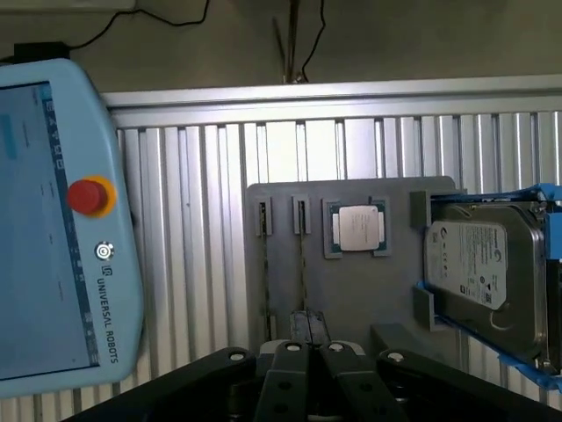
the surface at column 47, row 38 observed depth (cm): 118
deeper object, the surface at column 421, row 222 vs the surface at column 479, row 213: surface at column 421, row 222
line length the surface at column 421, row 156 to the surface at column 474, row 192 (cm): 7
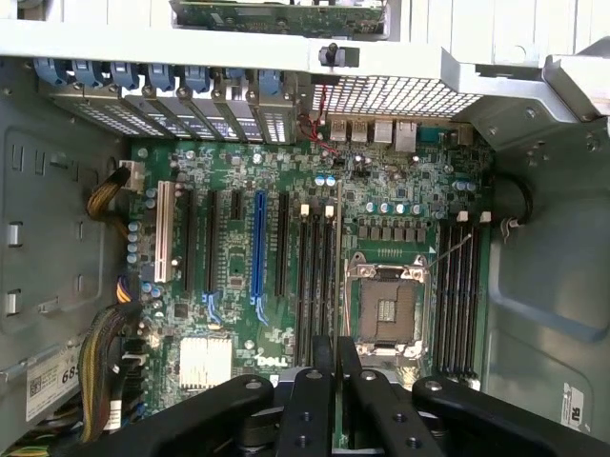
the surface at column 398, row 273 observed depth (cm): 33
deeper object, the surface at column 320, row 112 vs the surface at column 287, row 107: surface at column 320, row 112
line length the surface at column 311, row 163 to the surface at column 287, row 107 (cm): 11
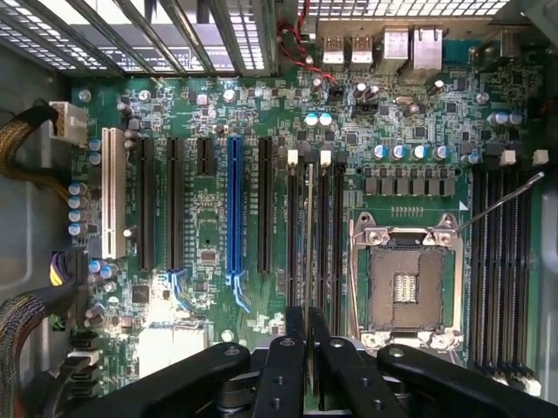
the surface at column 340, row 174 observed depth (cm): 23
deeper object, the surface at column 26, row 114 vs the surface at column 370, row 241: surface at column 370, row 241
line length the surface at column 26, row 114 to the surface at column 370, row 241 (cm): 21
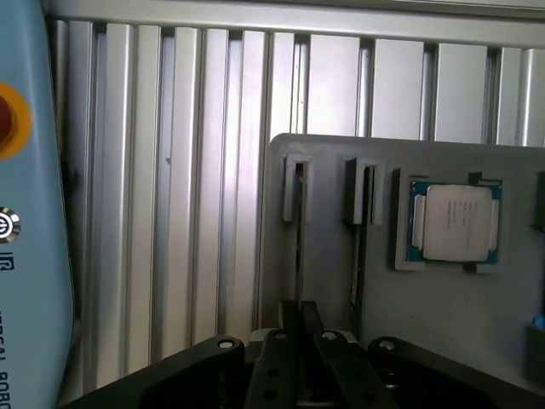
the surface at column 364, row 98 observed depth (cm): 20
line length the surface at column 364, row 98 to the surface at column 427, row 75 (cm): 4
